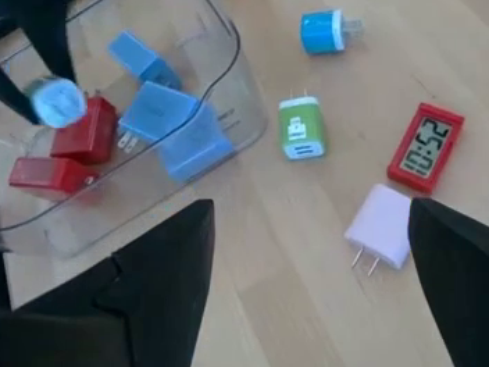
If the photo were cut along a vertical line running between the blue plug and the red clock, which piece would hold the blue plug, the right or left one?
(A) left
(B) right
(A) left
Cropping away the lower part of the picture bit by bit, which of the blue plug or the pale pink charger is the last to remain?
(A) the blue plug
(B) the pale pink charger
(A) the blue plug
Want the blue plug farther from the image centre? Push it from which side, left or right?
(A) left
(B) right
(A) left
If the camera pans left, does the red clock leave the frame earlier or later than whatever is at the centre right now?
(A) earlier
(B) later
(A) earlier
